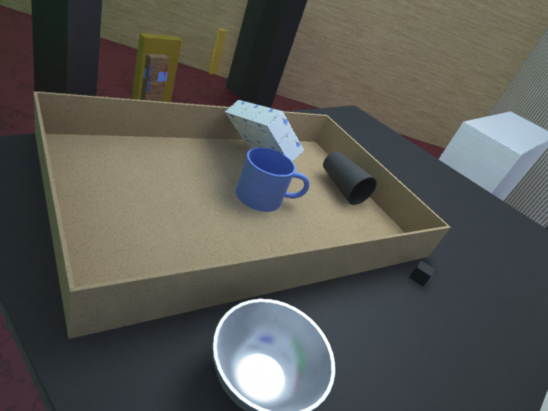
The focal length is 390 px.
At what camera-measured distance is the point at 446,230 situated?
690 millimetres

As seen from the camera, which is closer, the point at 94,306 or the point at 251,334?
the point at 94,306

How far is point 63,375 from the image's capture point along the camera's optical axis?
0.371 m

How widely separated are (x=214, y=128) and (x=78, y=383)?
1.790 ft

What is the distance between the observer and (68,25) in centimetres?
137.6

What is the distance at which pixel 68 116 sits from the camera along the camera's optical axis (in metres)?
0.648

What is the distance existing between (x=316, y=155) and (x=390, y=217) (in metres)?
0.231

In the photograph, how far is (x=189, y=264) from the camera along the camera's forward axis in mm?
526

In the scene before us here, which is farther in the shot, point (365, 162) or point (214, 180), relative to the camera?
point (365, 162)

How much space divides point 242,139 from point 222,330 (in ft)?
1.700

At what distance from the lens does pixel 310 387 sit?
1.372 ft

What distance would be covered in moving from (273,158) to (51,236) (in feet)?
1.218

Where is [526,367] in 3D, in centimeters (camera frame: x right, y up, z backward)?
(37.5, -24.1, -58.1)

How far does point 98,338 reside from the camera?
1.343 feet

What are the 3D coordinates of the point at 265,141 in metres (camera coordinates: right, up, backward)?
(-0.015, 0.118, -0.721)

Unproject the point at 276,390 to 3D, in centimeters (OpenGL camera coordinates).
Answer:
(0.3, -20.0, -42.3)

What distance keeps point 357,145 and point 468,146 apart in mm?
1331

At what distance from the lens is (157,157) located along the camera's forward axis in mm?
697

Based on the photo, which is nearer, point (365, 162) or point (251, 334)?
point (251, 334)

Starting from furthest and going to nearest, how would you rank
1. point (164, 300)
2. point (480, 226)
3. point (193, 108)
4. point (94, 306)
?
point (480, 226) > point (193, 108) > point (164, 300) > point (94, 306)

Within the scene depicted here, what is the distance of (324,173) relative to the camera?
2.802ft

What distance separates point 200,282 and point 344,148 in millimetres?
551

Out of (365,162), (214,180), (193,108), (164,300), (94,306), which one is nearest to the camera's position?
(94,306)
